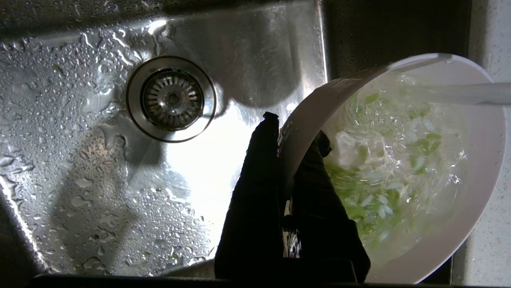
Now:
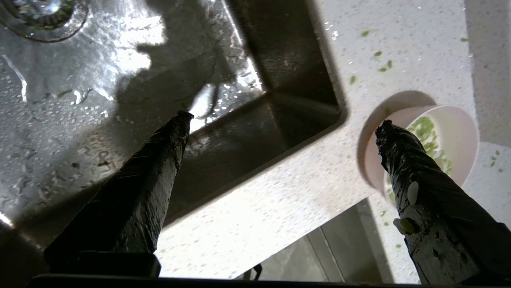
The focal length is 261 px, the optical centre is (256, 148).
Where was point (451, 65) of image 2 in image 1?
out of view
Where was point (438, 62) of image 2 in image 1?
out of view
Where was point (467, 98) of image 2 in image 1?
out of view
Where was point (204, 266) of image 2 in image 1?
out of view
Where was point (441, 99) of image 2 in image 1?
out of view
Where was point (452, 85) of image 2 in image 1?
out of view
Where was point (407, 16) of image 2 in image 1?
out of view
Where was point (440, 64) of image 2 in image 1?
out of view
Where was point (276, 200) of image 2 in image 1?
out of view
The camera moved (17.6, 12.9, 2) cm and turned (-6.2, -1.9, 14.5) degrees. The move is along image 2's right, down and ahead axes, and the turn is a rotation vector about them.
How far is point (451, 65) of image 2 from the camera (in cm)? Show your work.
Match in image 1: out of view, so can't triangulate
Estimated depth: about 31.3 cm
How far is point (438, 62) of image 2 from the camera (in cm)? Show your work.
Match in image 1: out of view, so can't triangulate
Estimated depth: about 30.8 cm
